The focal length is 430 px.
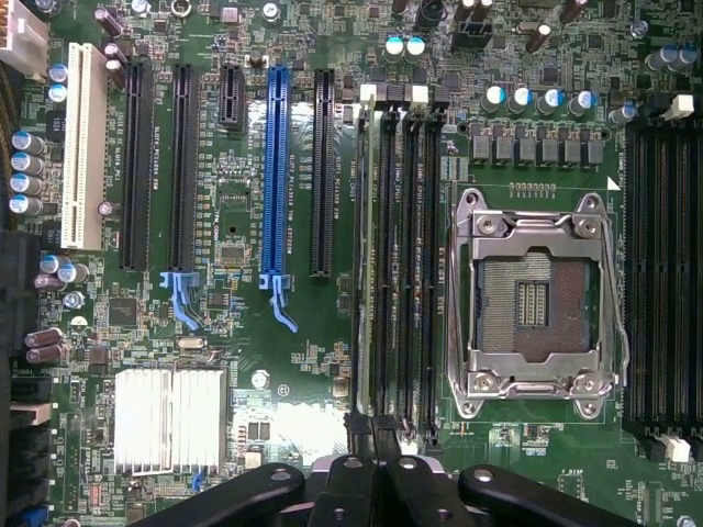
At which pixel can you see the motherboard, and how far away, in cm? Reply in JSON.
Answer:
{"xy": [237, 197], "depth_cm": 19.5}

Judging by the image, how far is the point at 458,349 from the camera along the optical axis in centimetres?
19.4

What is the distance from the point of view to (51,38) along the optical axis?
0.193m

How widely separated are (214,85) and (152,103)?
2.9 cm

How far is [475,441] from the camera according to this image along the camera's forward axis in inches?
7.71

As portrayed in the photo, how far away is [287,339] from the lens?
0.194m

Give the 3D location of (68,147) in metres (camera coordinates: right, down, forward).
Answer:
(-0.118, -0.051, 0.179)

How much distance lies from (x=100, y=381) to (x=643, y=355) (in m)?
0.247

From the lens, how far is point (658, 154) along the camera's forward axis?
7.78 inches

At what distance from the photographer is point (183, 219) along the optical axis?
19.2 cm

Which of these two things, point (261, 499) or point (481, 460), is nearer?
point (261, 499)

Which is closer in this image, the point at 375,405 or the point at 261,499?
the point at 261,499

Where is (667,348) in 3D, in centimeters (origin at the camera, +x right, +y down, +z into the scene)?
(14.7, 3.7, 19.8)

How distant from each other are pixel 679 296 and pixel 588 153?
0.258 feet

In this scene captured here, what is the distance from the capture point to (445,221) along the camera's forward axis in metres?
0.197

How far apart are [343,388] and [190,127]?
0.136 metres

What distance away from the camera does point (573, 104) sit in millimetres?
197
